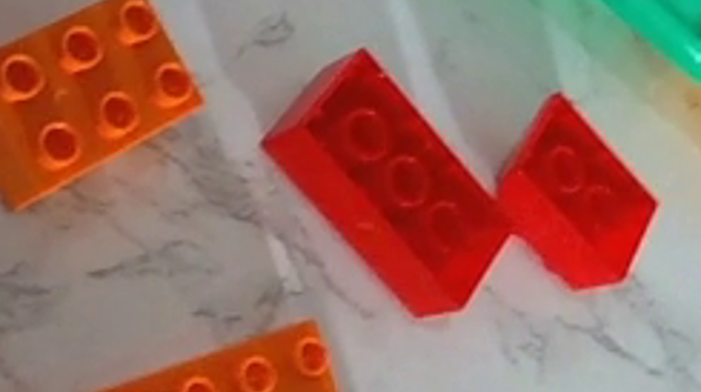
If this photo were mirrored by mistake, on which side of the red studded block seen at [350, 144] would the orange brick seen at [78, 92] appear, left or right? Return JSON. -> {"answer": "right"}
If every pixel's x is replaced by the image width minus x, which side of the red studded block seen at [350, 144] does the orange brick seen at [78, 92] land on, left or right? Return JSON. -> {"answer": "right"}
